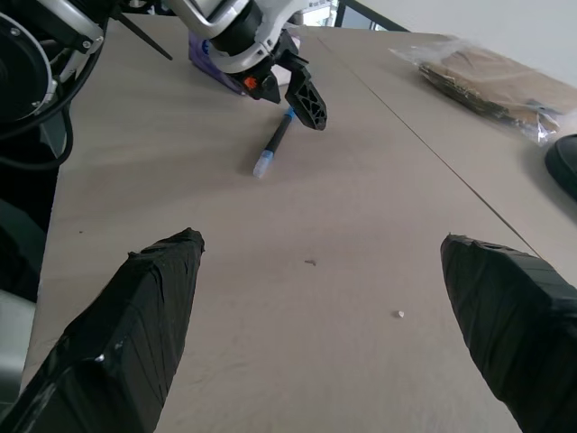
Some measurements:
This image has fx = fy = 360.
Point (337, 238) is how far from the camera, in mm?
Roughly 282 mm from the viewpoint.

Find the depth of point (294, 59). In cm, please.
Around 32.5 cm.

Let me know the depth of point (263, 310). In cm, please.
Somewhere near 22.7 cm.

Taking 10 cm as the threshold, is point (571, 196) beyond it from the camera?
Yes

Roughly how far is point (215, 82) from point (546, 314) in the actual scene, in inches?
Looks like 17.9 in.

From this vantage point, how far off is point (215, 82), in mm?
Estimated at 454 mm.

